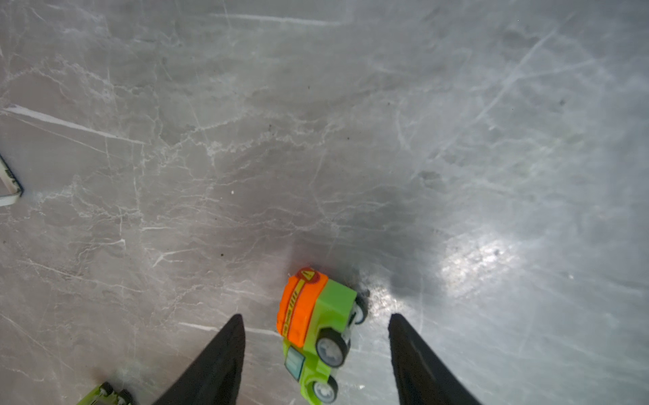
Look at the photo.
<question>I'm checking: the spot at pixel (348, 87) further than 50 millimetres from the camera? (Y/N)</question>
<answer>Y</answer>
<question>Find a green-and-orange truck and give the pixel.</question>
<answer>(316, 316)</answer>
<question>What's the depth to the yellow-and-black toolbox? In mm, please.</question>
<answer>yellow-and-black toolbox not visible</answer>
